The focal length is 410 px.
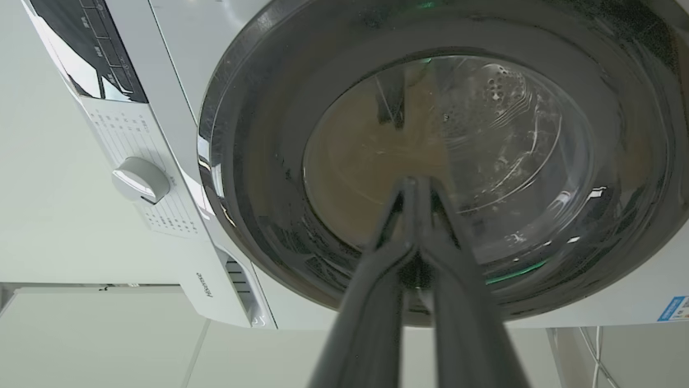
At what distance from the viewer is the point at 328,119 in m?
0.401

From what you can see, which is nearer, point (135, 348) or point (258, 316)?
point (258, 316)

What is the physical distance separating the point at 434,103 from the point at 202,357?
1.618 m

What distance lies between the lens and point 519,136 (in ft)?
1.365

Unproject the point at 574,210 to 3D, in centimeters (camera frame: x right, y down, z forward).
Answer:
(26.0, 2.0, 43.2)

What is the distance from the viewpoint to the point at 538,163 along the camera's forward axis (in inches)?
17.08

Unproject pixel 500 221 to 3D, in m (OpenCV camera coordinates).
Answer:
(0.197, 0.035, 0.497)

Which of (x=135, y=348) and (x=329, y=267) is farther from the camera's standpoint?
(x=135, y=348)

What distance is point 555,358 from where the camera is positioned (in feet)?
4.776

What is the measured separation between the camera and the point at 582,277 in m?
0.467

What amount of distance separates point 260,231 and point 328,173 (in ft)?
0.322

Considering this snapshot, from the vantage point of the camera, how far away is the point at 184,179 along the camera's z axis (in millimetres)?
508

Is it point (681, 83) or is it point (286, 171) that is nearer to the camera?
point (681, 83)

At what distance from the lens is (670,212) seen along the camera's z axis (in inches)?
14.81

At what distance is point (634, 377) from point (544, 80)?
97.1 centimetres

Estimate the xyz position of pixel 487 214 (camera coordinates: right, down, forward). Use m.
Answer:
(0.181, 0.027, 0.499)

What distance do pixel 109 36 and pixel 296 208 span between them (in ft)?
0.787

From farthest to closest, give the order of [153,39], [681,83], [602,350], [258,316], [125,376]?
[125,376] > [602,350] > [258,316] > [153,39] > [681,83]

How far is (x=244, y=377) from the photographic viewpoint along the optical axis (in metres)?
1.627

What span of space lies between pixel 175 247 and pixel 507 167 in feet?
1.465

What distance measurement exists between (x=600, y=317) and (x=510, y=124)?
384 millimetres

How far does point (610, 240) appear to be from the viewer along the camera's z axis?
1.396ft

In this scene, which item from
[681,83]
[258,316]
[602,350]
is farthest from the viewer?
[602,350]
